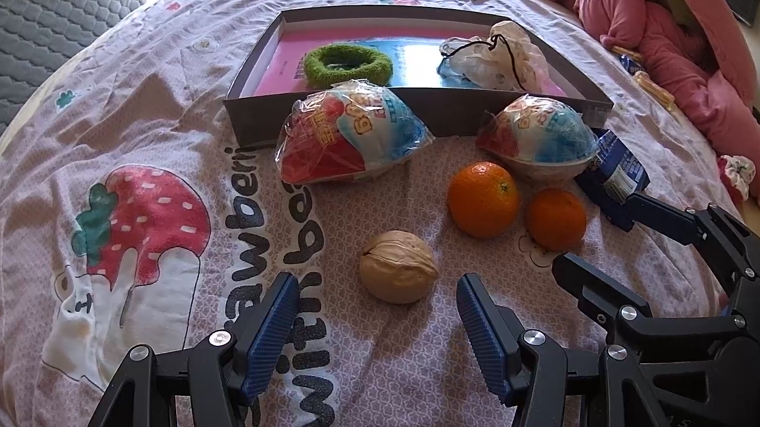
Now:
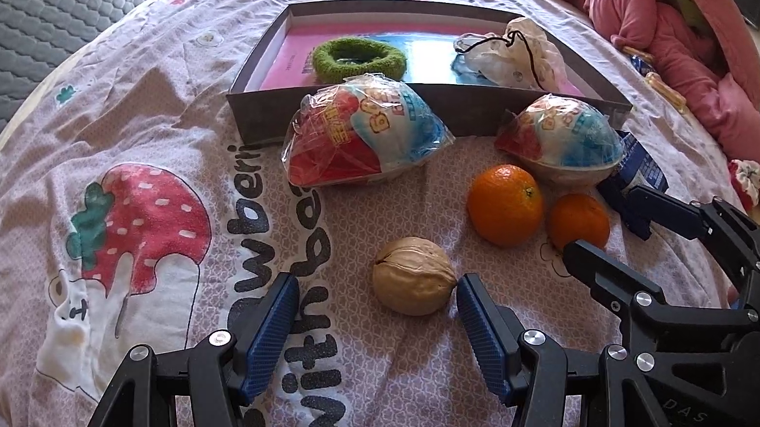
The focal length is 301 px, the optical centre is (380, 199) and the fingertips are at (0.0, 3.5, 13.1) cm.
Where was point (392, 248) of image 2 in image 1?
[377, 241]
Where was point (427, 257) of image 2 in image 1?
[408, 250]
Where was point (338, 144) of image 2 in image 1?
[325, 145]
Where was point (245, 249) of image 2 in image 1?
[242, 242]
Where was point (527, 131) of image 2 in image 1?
[504, 130]
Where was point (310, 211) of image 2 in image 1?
[301, 206]
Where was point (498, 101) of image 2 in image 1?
[478, 103]
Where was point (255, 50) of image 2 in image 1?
[250, 57]
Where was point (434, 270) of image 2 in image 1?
[414, 262]
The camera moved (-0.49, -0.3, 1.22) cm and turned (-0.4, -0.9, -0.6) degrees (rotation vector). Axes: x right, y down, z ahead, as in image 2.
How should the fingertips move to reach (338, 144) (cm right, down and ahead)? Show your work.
Same point in image 1: (325, 145)
Lens distortion: small
Corrected for the turn = (325, 145) rotated by (0.4, 0.9, 0.6) degrees = (330, 142)
Parallax in x = 330 - 338 = -8 px, too small to triangulate
Depth ~ 12.0 cm
Right of the camera = (x - centre x) * depth / focal length = (338 - 380) * 12.0 / 301 = -1.7 cm
Down from the camera = (y - centre y) * depth / focal length = (144 - 199) * 12.0 / 301 = -2.2 cm
Offset = (right, down, depth) - fingertips = (-1.7, -2.2, 12.0) - (0.0, 3.5, 13.1) = (-1.7, -5.7, -1.1) cm
Between the fingers? no
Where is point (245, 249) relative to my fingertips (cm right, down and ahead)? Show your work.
Same point in image 1: (242, 242)
Lens distortion: small
Corrected for the turn = (242, 242) rotated by (0.4, 0.9, 0.6) degrees = (247, 238)
Parallax in y = 238 - 249 = -11 px
Pixels from centre = 238 - 199 = 39 px
Depth = (focal length * move down - pixels from centre * move ahead) / parallax = (301 * (-0.3) - 39 * 1.22) / (-11) = (-90.3 - 47.58) / (-11) = -137.88 / (-11) = 12.5 cm
Right of the camera ~ -6.1 cm
Down from the camera ~ 2.2 cm
Offset = (right, down, depth) - fingertips = (-6.1, 2.2, 12.5) - (0.0, 3.5, 13.1) = (-6.1, -1.3, -0.6) cm
Between the fingers? no
